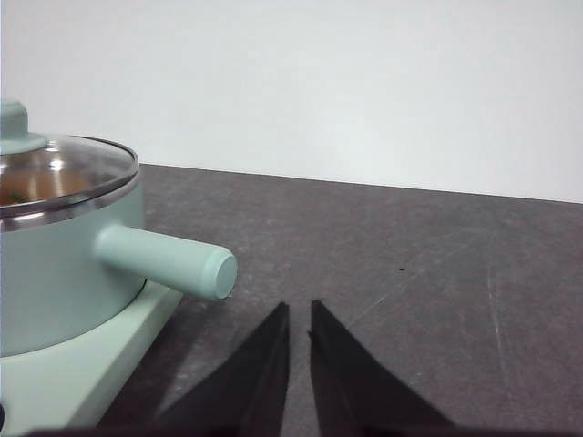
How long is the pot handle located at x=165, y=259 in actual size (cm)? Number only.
8.7
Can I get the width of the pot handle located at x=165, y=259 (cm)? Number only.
2.8
